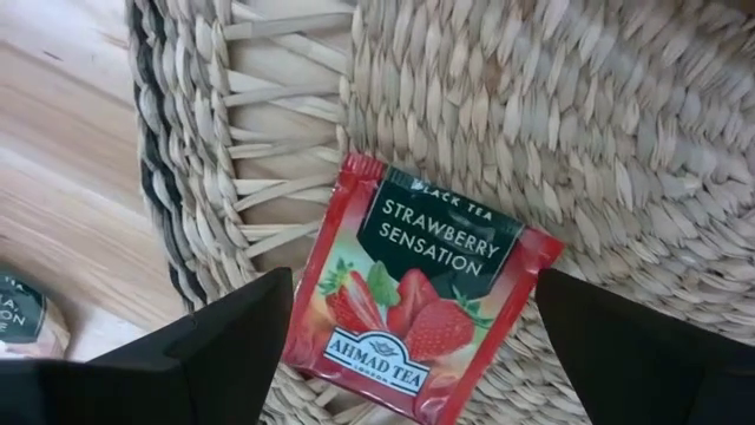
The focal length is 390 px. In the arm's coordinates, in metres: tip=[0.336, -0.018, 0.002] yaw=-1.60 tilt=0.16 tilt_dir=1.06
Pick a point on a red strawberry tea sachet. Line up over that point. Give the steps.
Red strawberry tea sachet: at (421, 289)
Where the gripper would land: (416, 279)
Gap right in the image ≈ 0.002 m
Gap up in the image ≈ -0.002 m
Image right, in the arm's axes = (cos(yaw), sin(yaw)) = (cos(-1.60), sin(-1.60)) = (-0.029, -1.000)
Image up, in the arm's axes = (-sin(yaw), cos(yaw)) = (1.000, -0.029)
Move = gap right × image right + gap up × image up = 0.002 × (-0.029, -1.000) + (-0.002) × (1.000, -0.029) = (-0.002, -0.002) m
New position = tip + move = (0.336, -0.018) + (-0.002, -0.002) = (0.334, -0.020) m
Distance to move = √((-0.002)² + (-0.002)²) = 0.003 m
Lined up before moving (within 0.02 m)? 0.003 < 0.02, so yes
